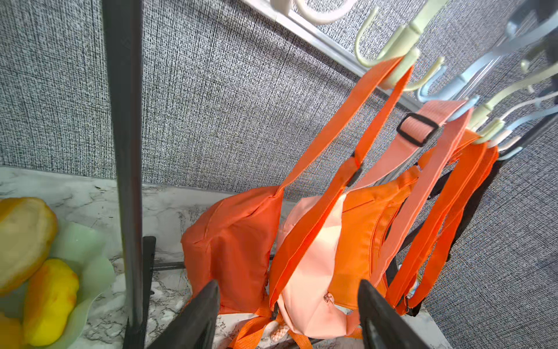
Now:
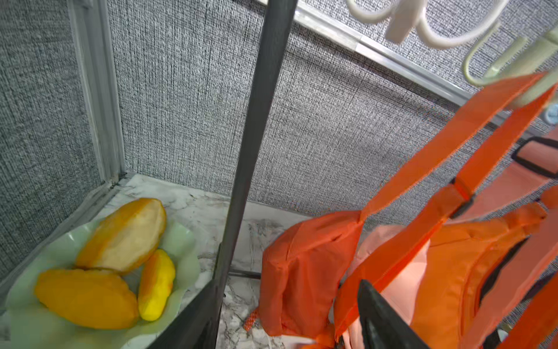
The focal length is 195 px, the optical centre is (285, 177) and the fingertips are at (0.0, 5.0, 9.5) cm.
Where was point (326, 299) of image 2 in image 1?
[258, 272]
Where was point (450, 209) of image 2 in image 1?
[347, 179]
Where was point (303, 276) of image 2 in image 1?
[231, 254]
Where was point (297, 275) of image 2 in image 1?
[224, 253]
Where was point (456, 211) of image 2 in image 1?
[350, 180]
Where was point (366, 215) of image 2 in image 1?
[282, 188]
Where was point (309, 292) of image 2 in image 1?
[239, 269]
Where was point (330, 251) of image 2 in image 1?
[250, 226]
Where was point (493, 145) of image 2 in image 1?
[378, 120]
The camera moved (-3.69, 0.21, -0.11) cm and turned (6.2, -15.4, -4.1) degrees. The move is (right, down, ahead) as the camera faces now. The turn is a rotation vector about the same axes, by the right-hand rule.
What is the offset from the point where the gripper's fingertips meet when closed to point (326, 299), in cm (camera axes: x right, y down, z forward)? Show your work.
In image 1: (258, 272)
Lens distortion: small
With the camera's turn undone = (258, 272) rotated by (-6.2, 15.4, 4.1) degrees = (303, 299)
Disparity in x = 303 - 326 = -23 px
Pixels from centre = 303 - 285 = 18 px
Depth = (focal length × move right - pixels from centre × move ahead) / disparity = (195 × (-3.69) - 18 × (-0.11)) / (-23) = (-719.55 - (-1.98)) / (-23) = -717.57 / (-23) = 31.2 cm
Right of the camera ≈ 6.5 cm
Down from the camera ≈ 18.2 cm
Offset = (right, down, depth) - fingertips = (6.5, 18.2, 31.2) - (0.0, 5.0, 9.5) = (6.5, 13.2, 21.7) cm
Is that point where the fingertips would close? no
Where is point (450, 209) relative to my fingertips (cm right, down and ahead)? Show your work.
In image 1: (347, 179)
Lens distortion: small
With the camera's turn undone = (347, 179) rotated by (-6.2, 15.4, 4.1) degrees = (412, 209)
Disparity in x = 412 - 450 = -38 px
Pixels from centre = 412 - 285 = 127 px
Depth = (focal length × move right - pixels from centre × move ahead) / disparity = (195 × (-3.69) - 127 × (-0.11)) / (-38) = (-719.55 - (-13.97)) / (-38) = -705.58 / (-38) = 18.6 cm
Right of the camera ≈ 15.8 cm
Down from the camera ≈ 2.8 cm
Offset = (right, down, depth) - fingertips = (15.8, 2.8, 18.6) - (0.0, 5.0, 9.5) = (15.8, -2.2, 9.1) cm
Is that point where the fingertips would close? no
